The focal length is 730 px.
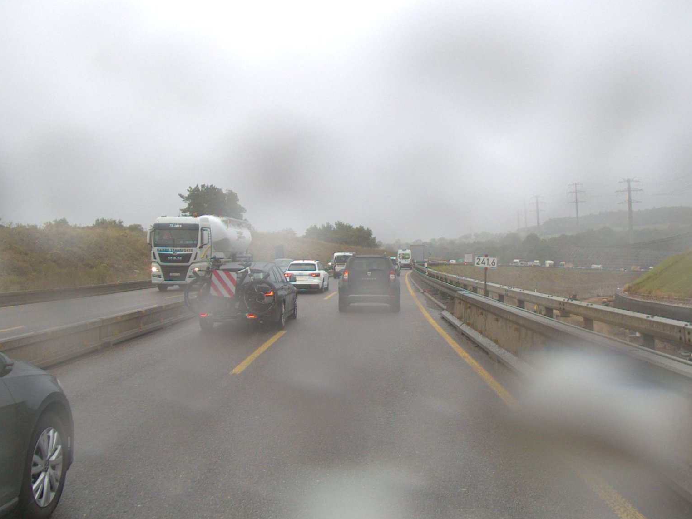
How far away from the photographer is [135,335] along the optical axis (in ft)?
45.9

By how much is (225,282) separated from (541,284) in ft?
23.2

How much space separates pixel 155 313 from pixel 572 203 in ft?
31.1

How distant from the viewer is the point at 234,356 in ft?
39.0

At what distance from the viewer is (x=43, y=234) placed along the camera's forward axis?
5208cm

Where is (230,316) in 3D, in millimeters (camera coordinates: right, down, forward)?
(-2220, 1050, 14290)

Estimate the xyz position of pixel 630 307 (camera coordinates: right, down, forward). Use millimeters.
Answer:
(2755, 445, 6983)

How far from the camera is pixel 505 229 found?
1669 centimetres

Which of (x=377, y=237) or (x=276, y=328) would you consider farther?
(x=377, y=237)

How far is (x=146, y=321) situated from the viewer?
14033mm

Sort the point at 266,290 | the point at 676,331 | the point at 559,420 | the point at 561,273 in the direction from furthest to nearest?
the point at 561,273, the point at 266,290, the point at 559,420, the point at 676,331

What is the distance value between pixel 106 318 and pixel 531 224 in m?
9.28

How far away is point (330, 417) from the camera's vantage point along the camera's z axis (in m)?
7.31

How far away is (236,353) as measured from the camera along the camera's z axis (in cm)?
1435

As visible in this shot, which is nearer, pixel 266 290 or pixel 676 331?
pixel 676 331

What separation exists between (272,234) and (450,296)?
184 inches

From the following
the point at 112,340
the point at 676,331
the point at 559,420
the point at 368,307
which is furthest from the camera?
the point at 368,307

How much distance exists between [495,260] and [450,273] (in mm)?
1057

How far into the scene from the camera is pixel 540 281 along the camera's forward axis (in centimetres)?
1649

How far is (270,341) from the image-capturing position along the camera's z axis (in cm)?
1428

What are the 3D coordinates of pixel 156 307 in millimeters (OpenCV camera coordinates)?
(-3572, 867, 14041)

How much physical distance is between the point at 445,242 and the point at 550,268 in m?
2.44

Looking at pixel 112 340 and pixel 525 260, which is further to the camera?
pixel 525 260
